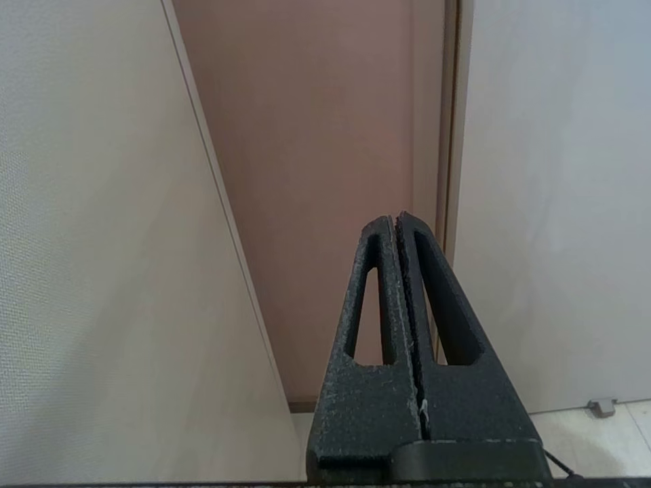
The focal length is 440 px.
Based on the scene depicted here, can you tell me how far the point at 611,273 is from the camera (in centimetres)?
62.9

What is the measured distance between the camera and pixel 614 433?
795 millimetres

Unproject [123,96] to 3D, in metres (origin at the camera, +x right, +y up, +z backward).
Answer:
(-0.142, 0.103, -0.321)

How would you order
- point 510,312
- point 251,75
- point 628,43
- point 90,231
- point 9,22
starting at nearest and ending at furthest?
point 9,22, point 90,231, point 628,43, point 251,75, point 510,312

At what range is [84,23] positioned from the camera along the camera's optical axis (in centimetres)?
28.5

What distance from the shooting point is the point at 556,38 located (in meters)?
0.443

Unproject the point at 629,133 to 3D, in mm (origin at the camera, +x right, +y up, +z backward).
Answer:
(360, 131, -499)

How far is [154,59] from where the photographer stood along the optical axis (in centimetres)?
37.5

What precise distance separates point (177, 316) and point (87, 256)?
124mm

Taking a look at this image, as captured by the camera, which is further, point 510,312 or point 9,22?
point 510,312

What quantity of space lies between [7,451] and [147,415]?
11.9 cm

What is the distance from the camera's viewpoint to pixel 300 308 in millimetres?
785

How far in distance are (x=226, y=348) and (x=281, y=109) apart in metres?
0.303

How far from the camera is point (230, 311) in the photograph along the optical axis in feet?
1.668

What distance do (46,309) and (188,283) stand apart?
174mm

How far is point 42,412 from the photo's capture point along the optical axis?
0.222 meters

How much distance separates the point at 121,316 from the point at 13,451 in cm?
10.1

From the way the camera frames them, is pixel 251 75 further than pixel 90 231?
Yes

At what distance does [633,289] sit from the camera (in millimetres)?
647

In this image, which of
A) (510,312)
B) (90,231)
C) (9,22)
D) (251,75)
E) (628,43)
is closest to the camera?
(9,22)

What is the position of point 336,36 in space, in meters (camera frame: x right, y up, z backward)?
(0.014, 0.241, -0.518)

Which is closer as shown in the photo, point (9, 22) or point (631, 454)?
point (9, 22)

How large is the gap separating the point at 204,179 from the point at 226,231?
76 millimetres
